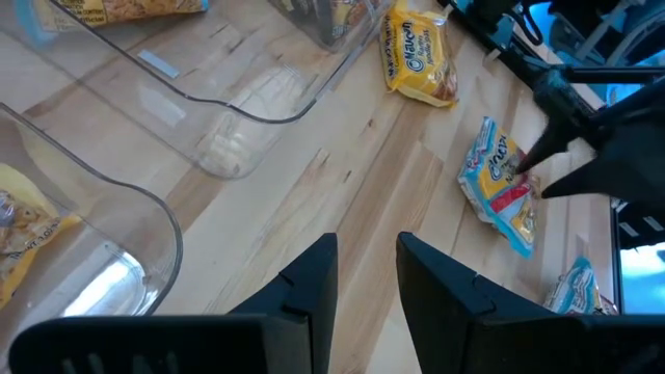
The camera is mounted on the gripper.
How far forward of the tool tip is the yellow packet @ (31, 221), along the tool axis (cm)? 7 cm
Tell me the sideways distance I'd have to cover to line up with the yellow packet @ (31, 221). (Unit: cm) 18 cm left
